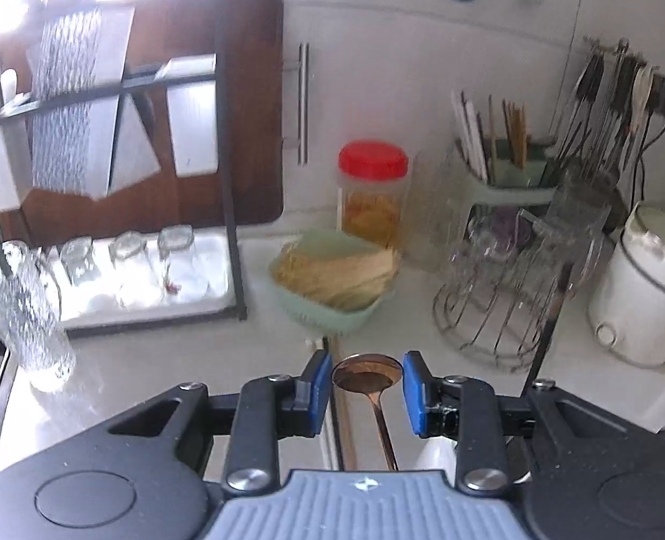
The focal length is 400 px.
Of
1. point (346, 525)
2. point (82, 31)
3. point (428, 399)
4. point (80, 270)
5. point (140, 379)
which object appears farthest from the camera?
point (80, 270)

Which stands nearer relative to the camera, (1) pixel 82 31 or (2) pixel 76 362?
(1) pixel 82 31

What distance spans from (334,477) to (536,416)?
51 millimetres

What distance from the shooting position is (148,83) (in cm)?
29.7

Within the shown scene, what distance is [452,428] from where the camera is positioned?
9.9cm

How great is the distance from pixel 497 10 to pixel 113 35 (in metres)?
0.503

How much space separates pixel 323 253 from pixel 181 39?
33.5 cm

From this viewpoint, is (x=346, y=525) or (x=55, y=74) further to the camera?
(x=55, y=74)

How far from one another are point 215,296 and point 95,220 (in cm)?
18.9

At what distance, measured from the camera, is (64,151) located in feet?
1.063

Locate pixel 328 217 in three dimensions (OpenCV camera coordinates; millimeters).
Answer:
(-7, -85, 639)

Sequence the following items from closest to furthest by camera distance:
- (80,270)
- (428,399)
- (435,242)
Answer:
(428,399) → (80,270) → (435,242)

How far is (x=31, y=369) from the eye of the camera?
0.357 meters

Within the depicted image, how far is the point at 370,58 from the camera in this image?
0.486 m

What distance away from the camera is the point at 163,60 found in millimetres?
405

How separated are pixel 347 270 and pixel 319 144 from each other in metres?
0.199

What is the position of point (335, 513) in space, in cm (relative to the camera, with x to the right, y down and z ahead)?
(0.0, 3.7, 5.3)

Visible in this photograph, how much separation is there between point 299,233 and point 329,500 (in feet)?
1.970

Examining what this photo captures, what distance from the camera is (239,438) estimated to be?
2.94 inches

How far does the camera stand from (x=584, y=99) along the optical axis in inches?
20.39

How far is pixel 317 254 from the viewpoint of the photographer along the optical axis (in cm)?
53.4

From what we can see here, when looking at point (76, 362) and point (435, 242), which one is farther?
point (435, 242)

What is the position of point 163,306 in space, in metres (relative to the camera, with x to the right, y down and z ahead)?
(-0.214, 0.045, 0.473)
